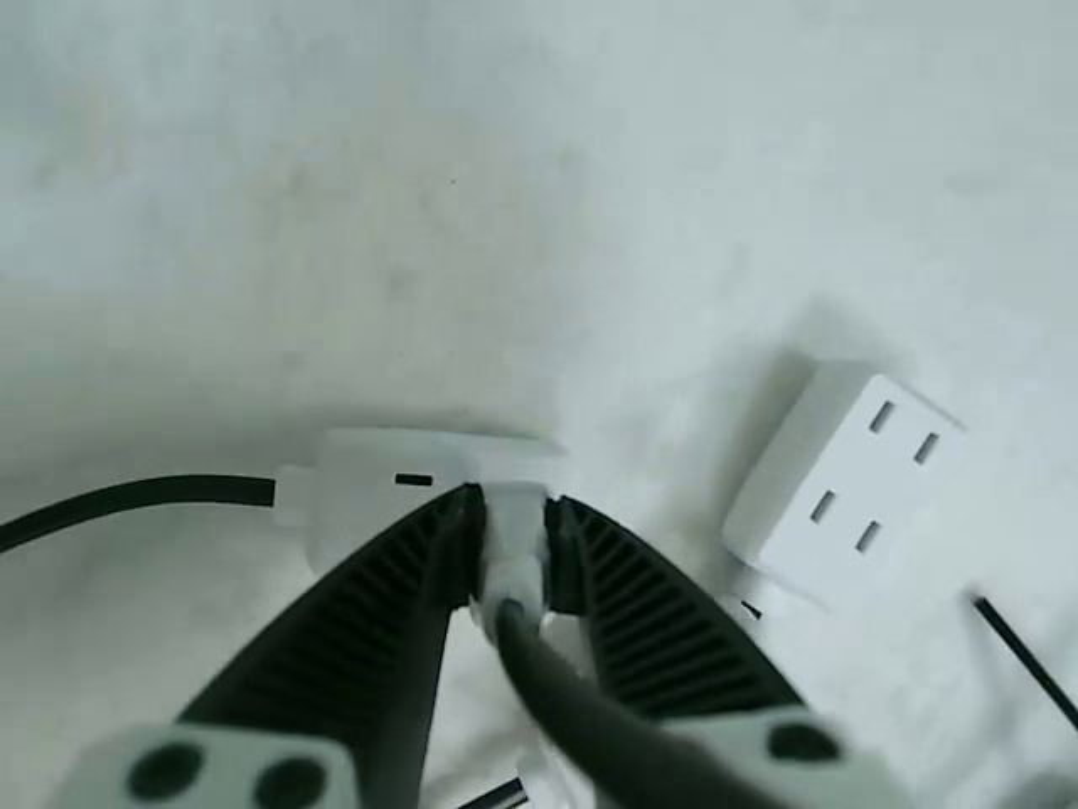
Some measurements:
the white plug at [863, 447] overall length - 4.7 cm
